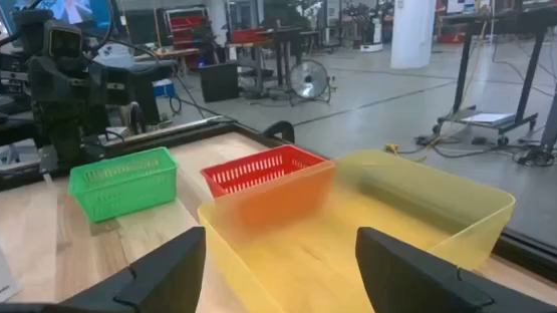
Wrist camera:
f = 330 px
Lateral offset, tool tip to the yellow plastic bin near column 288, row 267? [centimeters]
2.8 to the right
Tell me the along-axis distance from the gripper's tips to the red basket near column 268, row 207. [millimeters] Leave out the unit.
256
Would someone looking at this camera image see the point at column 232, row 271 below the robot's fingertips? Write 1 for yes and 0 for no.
1
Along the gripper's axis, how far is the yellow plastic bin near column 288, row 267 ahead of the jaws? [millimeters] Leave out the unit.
194
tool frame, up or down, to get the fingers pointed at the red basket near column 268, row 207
down
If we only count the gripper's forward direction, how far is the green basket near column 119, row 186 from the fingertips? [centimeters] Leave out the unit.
33.2
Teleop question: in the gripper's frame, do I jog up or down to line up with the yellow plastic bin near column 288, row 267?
down
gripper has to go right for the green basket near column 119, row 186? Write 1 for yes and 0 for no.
0
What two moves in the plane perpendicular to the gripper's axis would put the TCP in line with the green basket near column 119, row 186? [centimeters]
19.7 to the left, then 11.0 down
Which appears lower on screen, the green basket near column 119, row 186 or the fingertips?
the fingertips
